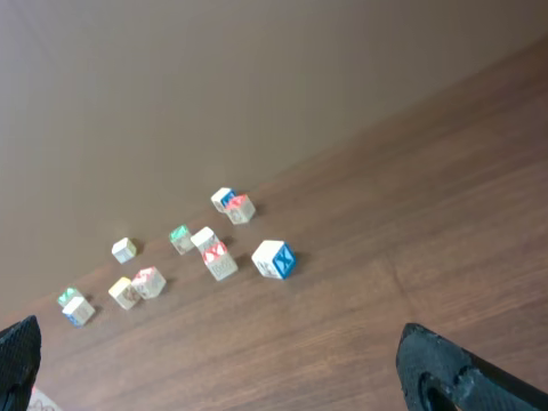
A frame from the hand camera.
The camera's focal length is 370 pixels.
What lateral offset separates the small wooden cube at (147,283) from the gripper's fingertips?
10.2 cm to the left

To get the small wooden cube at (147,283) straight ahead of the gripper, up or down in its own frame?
down

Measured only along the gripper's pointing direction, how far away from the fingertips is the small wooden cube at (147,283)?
35.2 cm

